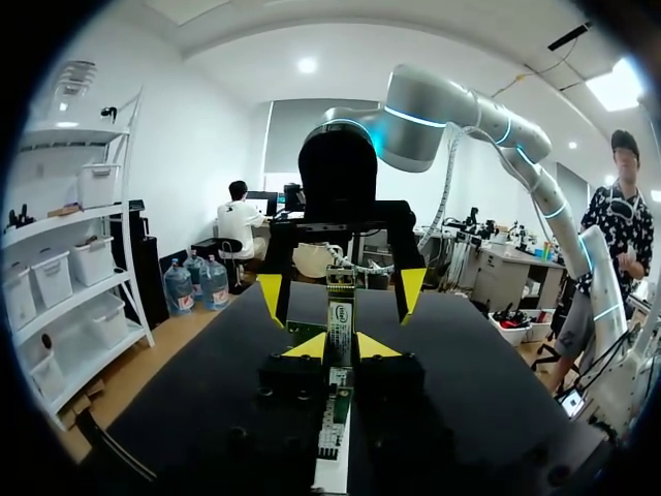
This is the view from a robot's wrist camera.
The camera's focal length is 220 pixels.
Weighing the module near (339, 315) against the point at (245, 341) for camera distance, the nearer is the module near (339, 315).
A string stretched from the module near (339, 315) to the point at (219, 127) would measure three hundred seven centimetres.
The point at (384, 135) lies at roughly twenty-nine centimetres from the camera.
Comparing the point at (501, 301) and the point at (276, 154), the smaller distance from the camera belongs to the point at (501, 301).
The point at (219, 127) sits two hundred sixteen centimetres from the camera.
